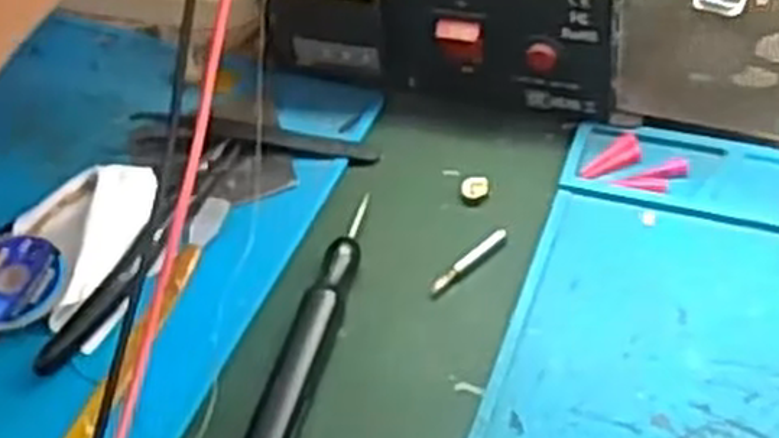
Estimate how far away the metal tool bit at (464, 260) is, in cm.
43.7
